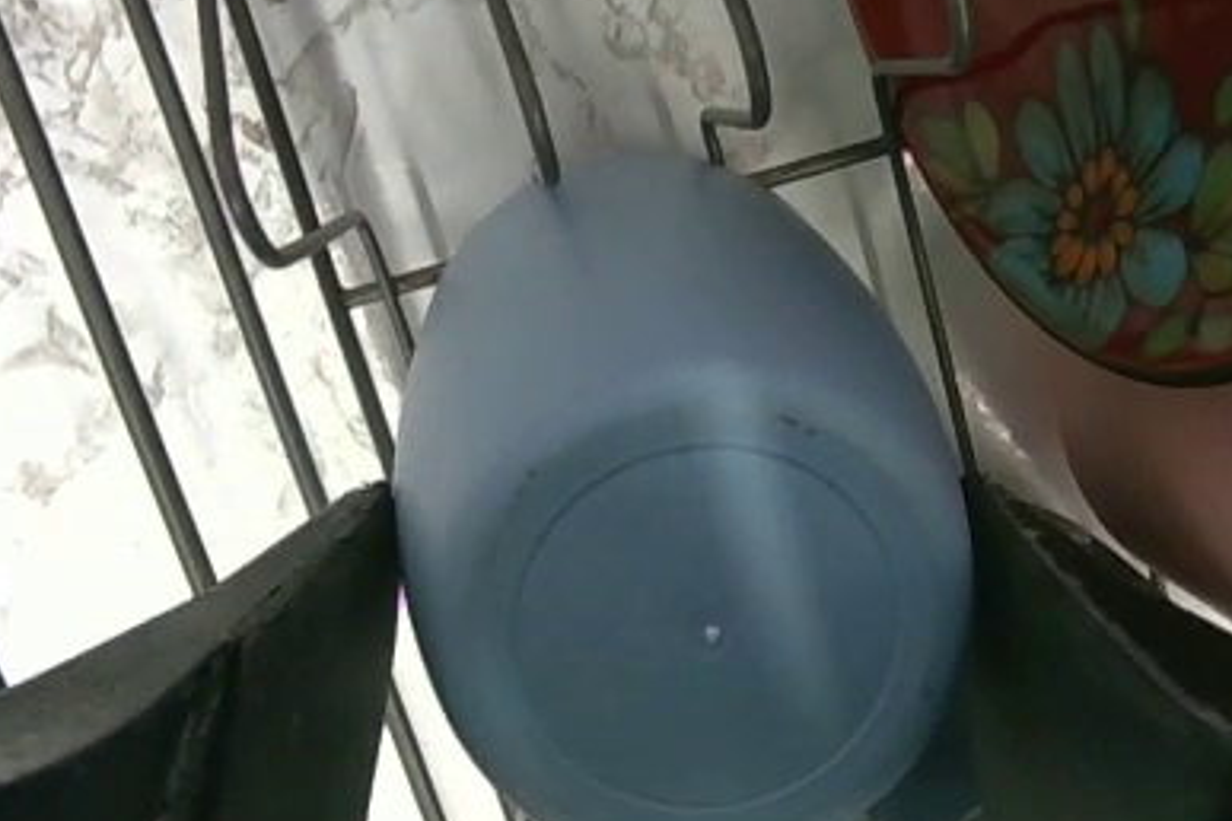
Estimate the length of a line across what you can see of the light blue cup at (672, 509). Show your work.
Physical size ~ 5.5 cm
Edges: (401, 546), (956, 471)
Size in the image = sqrt((956 - 401)**2 + (546 - 471)**2) = 560 px
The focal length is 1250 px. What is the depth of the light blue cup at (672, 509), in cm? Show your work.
Distance from the camera = focal length * physical size / size in the image = 1250 * 5.5 / 560 = 12.3 cm
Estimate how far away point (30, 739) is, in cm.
7.7
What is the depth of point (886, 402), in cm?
11.8
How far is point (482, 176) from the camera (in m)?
0.234
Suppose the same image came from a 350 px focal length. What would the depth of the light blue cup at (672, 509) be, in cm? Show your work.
Distance from the camera = focal length * physical size / size in the image = 350 * 5.5 / 560 = 3.4 cm
